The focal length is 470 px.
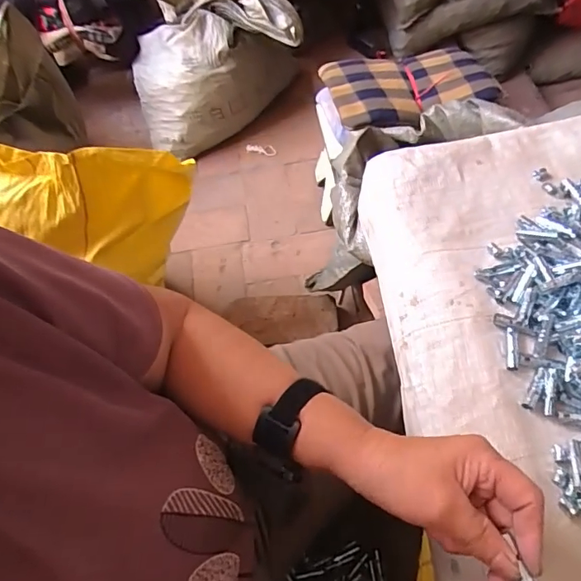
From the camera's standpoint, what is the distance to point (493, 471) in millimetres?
310

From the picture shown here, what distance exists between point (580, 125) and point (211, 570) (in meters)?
0.594

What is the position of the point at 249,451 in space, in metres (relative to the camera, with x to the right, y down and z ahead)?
(-0.032, 0.130, 0.396)

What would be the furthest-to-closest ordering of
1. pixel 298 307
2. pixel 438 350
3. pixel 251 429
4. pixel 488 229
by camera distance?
pixel 298 307, pixel 488 229, pixel 438 350, pixel 251 429

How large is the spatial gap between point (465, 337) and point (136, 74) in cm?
100.1

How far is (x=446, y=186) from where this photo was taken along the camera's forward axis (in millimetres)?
529

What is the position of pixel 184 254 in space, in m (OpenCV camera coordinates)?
(-0.235, -0.083, 1.083)

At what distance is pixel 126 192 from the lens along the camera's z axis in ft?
2.217

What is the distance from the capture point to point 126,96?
1.262 metres

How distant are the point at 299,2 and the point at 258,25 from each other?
0.520 meters

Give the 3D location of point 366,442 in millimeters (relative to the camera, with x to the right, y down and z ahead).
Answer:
(55, 109, 345)

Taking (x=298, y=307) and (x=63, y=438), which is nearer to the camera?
(x=63, y=438)

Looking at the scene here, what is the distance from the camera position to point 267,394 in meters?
0.385

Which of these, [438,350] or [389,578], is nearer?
[438,350]

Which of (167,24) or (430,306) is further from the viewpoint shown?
(167,24)

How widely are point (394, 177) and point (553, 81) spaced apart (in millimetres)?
1362

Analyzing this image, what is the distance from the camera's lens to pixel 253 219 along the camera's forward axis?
1113 mm

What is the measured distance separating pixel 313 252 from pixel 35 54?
672 millimetres

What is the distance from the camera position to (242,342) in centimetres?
41.4

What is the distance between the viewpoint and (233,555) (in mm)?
364

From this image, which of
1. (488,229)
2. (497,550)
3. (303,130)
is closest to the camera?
(497,550)

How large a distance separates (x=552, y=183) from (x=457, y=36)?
3.440 feet

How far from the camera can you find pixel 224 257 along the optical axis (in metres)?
1.067
